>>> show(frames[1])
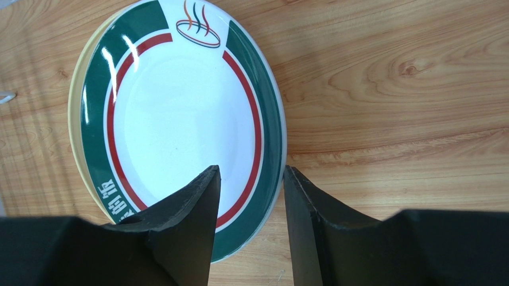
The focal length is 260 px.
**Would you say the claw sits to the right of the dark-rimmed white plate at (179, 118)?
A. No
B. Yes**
B. Yes

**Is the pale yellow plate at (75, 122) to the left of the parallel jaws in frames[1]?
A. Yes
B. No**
A. Yes

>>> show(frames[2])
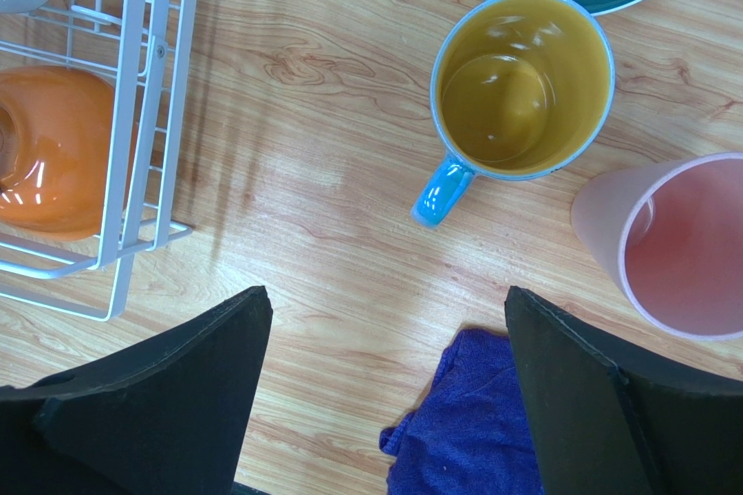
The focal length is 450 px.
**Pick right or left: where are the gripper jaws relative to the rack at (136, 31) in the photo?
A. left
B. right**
B. right

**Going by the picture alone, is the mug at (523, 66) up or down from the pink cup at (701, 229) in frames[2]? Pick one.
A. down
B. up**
B. up

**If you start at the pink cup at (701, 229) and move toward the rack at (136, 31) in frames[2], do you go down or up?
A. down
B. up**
B. up

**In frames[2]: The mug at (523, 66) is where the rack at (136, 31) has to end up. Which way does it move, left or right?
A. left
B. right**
B. right

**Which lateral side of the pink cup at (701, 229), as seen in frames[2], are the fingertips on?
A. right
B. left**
B. left

